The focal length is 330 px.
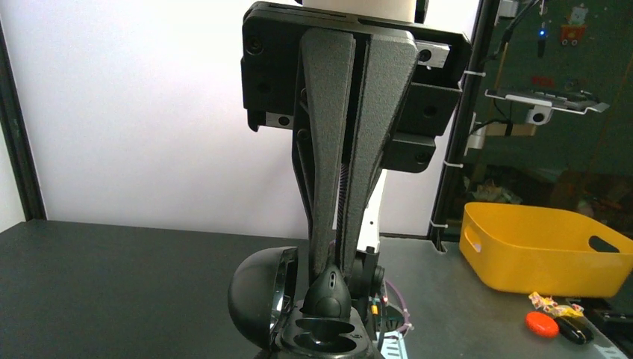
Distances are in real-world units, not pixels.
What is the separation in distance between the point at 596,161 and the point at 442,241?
9.169 ft

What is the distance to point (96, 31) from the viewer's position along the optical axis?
2.240 feet

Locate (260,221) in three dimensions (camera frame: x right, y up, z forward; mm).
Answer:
(-152, -99, 835)

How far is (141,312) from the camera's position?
1.747 ft

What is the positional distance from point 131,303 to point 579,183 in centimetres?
343.6

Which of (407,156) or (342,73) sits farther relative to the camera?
(407,156)

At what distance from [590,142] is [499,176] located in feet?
2.472

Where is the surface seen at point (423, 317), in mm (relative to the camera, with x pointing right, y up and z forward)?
(187, -241, 578)

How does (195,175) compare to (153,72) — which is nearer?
(153,72)

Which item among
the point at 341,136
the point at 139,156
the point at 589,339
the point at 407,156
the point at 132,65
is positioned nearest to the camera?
the point at 341,136

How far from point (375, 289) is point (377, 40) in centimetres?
42.0

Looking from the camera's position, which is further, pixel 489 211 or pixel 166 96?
pixel 489 211

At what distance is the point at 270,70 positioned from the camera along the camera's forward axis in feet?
0.480

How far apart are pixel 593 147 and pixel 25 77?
354.2 cm

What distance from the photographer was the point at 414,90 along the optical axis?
0.500ft

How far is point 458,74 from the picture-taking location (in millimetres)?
153

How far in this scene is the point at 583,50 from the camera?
2.360 metres

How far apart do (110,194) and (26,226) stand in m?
0.183

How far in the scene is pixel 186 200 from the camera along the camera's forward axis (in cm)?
81.6

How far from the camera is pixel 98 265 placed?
63.2 centimetres

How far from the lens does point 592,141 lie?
2.664m

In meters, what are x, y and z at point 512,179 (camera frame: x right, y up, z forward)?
(1.683, 0.027, 2.811)

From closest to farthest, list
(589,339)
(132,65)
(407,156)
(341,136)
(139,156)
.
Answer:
(341,136)
(407,156)
(589,339)
(132,65)
(139,156)
